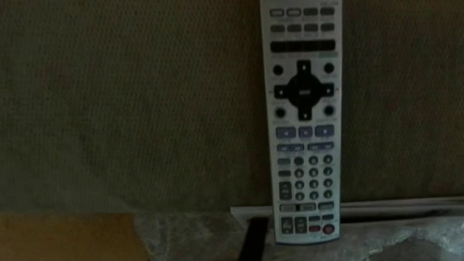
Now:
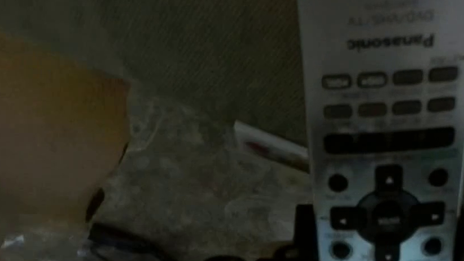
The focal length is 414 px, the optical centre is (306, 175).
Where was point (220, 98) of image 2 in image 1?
[211, 194]
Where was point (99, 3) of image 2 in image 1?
[88, 164]
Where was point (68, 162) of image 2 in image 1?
out of view
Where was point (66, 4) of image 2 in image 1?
[62, 175]
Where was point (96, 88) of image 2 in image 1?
[102, 225]
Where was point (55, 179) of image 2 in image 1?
out of view
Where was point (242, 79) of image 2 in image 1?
[221, 172]
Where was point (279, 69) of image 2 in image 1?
[246, 153]
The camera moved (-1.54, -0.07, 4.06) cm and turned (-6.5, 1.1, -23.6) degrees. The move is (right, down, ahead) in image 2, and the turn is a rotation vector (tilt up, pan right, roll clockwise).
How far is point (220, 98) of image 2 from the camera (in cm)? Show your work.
Match in image 1: (211, 194)
Lens distortion: small
Without the rotation = (211, 194) rotated by (6.5, -1.1, 23.6) degrees = (212, 107)
Disparity in y = 107 - 98 = 9 px, too small to triangulate
Depth ≈ 29.2 cm
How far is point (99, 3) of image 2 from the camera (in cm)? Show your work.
Match in image 1: (88, 164)
Lens distortion: small
Without the rotation = (88, 164) rotated by (6.5, -1.1, 23.6) degrees = (106, 26)
Disparity in y = 26 - 3 = 23 px
Pixels from centre = 26 - 175 = -149 px
Depth = (focal length × move down - pixels from centre × move ahead) / disparity = (414 × (-0.07) - (-149) × 4.06) / 23 = (-28.98 - (-604.94)) / 23 = 575.96 / 23 = 25.0 cm
